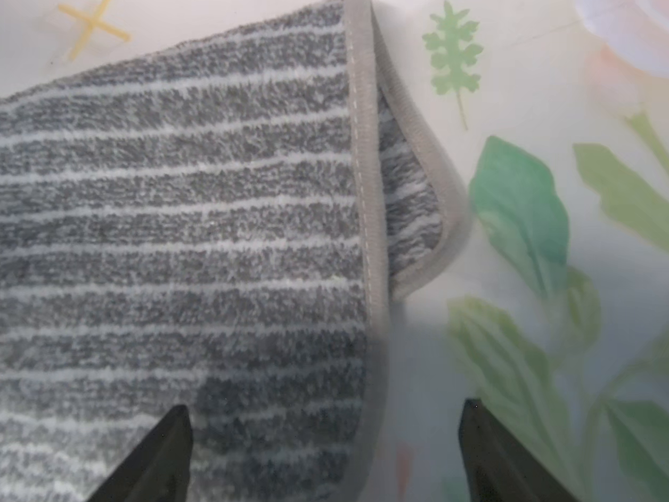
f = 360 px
Suppose someone pokes the cloth located at column 149, row 236 so it slides right in the picture; does it go away from the centre or toward the centre of the frame?
toward the centre
Should the operator aim the camera further left or right to push the yellow cross located at column 92, row 21 out of the frame sooner?
right
To line up the gripper with the yellow cross located at column 92, row 21, which way, right or left, should the gripper be moved in the camera's view?
left
